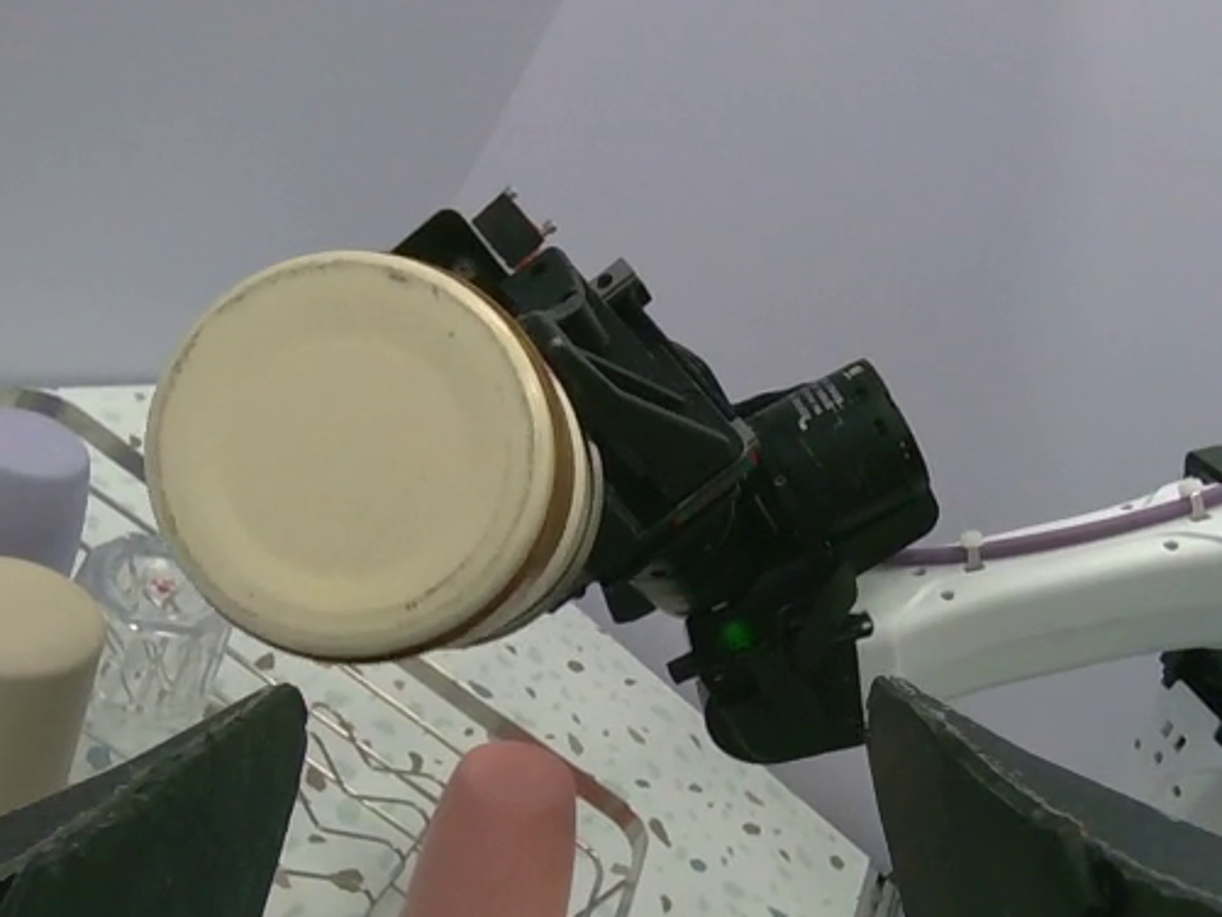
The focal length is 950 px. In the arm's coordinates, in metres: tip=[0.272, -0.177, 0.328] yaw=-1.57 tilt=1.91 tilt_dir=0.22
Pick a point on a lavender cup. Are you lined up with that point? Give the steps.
Lavender cup: pixel (6, 481)
Going straight down, the gripper lands: below the image
Gap right in the image ≈ -0.186 m
Gap up in the image ≈ 0.251 m
Image right, in the arm's axes = (cos(yaw), sin(yaw)) = (cos(-1.57), sin(-1.57)) = (0.001, -1.000)
Image up, in the arm's axes = (-sin(yaw), cos(yaw)) = (1.000, 0.001)
Move = gap right × image right + gap up × image up = -0.186 × (0.001, -1.000) + 0.251 × (1.000, 0.001) = (0.251, 0.186) m
New position = tip + move = (0.272, -0.177) + (0.251, 0.186) = (0.523, 0.009) m
Length of the move = √(0.251² + 0.186²) = 0.312 m
Lined up (within 0.02 m)? 0.312 ≥ 0.02, so no
